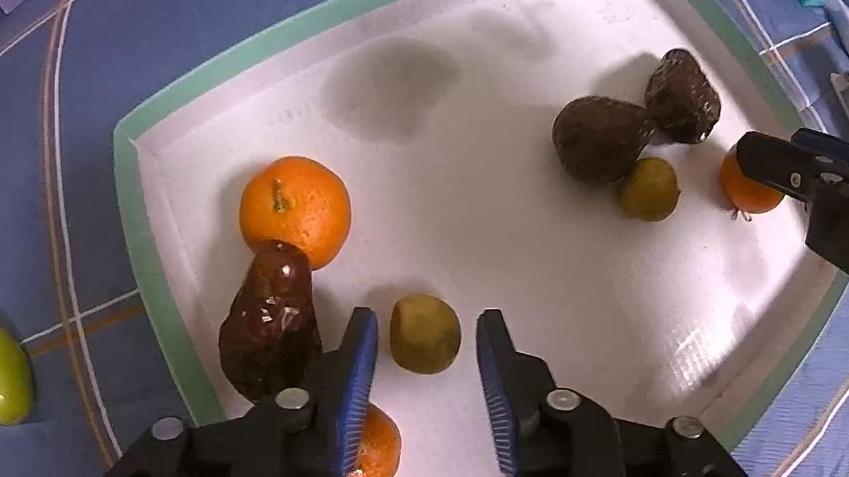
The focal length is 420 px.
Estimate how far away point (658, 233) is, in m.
0.155
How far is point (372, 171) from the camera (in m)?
0.159
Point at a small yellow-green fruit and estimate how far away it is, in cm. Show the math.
Position in the image: (426, 333)
Edge pixels: (388, 334), (461, 334)
Span in the image = 461 − 388 = 73 px
Actual span ≈ 2.3 cm
Depth = focal length × actual span ÷ span in the image = 420 × 2.3 ÷ 73 = 13.2 cm
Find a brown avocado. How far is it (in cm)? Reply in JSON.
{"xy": [269, 330], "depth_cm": 10.9}
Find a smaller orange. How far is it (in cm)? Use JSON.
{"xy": [375, 453], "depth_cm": 10.8}
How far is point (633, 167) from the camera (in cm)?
14.4
